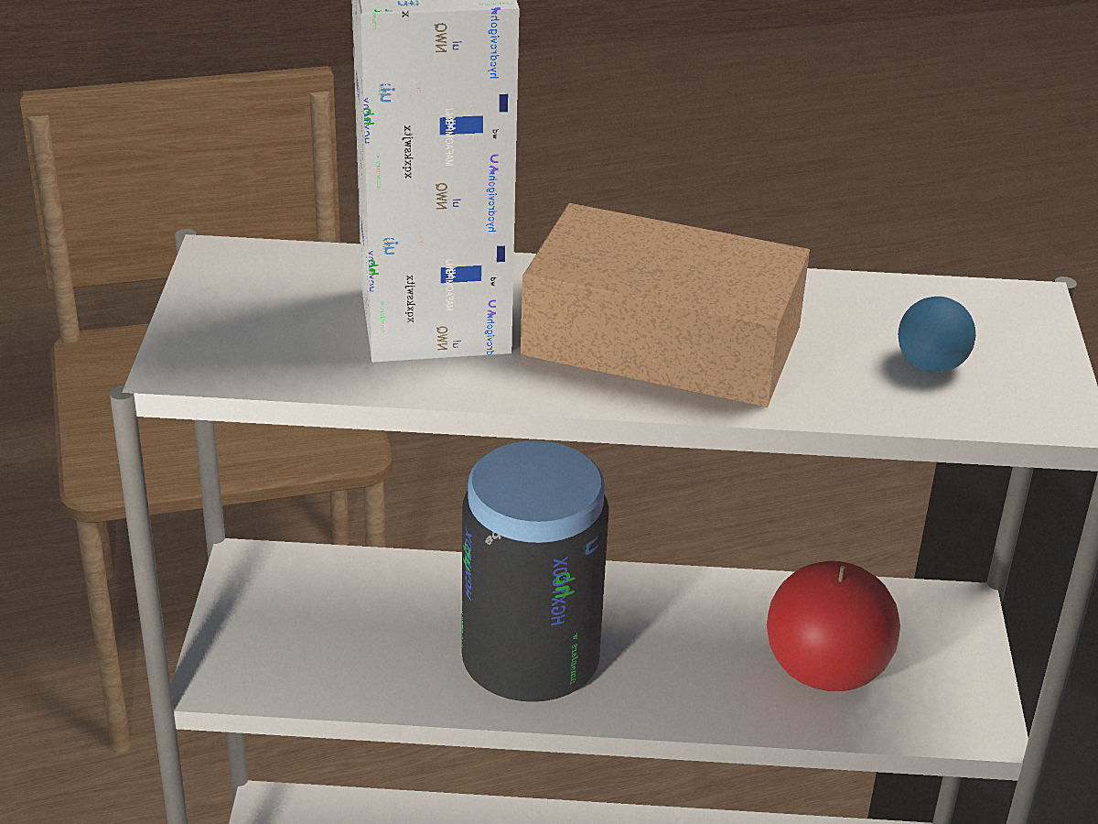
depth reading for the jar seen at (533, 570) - 41 inches
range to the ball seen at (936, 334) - 38 inches
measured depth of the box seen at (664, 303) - 37 inches
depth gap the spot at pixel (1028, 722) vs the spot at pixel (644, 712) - 11 inches
